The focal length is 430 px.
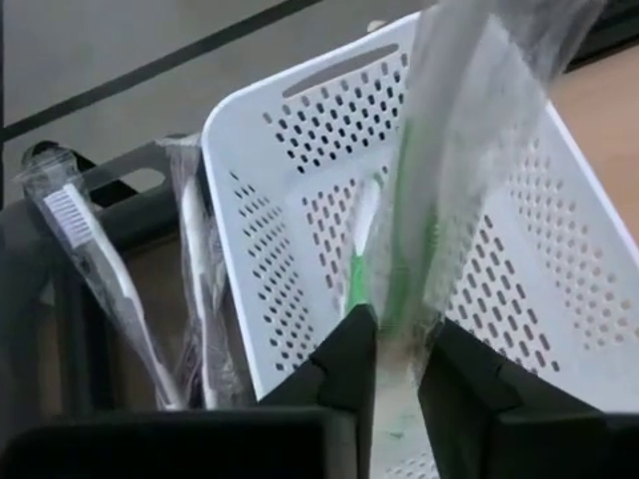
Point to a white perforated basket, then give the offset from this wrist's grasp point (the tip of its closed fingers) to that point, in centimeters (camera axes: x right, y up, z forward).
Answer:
[479,280], offset (7.1, -0.2, 12.4)

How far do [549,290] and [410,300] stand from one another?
155 millimetres

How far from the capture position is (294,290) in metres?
0.239

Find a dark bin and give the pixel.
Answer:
(40, 333)

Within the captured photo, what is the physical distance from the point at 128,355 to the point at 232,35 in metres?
1.502

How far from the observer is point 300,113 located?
0.770 feet

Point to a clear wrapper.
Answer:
[433,186]

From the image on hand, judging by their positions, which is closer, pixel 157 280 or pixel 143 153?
pixel 143 153

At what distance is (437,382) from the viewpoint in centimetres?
8.0

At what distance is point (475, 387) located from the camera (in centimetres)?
6.3

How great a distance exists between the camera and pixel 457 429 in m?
0.071

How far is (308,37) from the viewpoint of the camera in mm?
1441

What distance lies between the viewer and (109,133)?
155.7cm

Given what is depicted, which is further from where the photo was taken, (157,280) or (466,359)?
(157,280)

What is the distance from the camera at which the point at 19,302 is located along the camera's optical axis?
0.241 m

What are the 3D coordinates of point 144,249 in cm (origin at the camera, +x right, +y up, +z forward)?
(-11.9, -0.7, 30.2)

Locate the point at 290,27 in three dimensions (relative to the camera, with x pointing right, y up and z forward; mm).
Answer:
(-96, 723, 1479)

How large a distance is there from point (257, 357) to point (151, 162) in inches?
4.41

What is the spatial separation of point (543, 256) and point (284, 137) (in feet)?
0.501

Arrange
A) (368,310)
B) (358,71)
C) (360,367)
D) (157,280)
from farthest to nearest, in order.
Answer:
(157,280) > (358,71) > (368,310) > (360,367)
